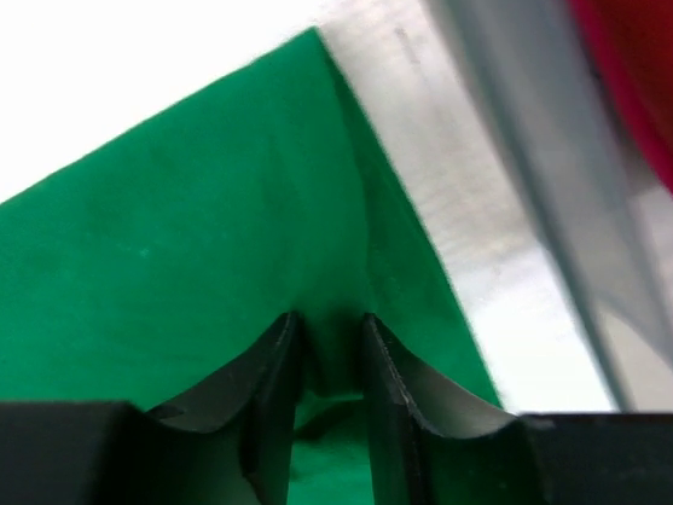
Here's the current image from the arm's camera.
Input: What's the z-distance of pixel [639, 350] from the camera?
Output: 7.1 inches
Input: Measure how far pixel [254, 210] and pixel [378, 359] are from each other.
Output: 2.7 inches
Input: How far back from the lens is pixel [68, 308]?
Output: 6.1 inches
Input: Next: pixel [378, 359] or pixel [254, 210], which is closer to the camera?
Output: Pixel [378, 359]
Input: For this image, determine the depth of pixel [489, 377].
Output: 6.9 inches
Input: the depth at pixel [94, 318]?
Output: 6.2 inches
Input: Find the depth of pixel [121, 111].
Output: 5.5 inches
